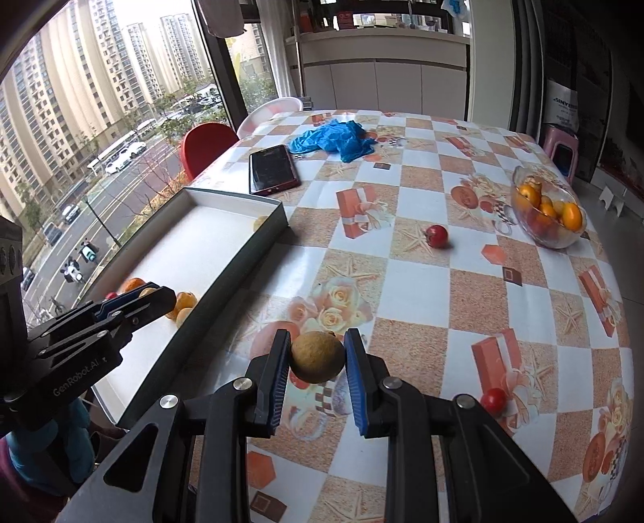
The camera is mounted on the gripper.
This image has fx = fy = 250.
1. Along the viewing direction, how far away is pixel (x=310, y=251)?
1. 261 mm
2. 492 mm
1
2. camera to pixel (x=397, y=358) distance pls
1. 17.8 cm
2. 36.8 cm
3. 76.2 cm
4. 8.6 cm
1
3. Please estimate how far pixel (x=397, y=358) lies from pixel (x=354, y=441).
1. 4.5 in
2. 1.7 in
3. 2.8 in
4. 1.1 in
3
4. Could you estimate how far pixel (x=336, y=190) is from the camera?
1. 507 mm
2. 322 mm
2
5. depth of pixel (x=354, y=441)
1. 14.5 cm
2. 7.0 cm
1
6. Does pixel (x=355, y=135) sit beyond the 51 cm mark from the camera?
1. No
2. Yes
1
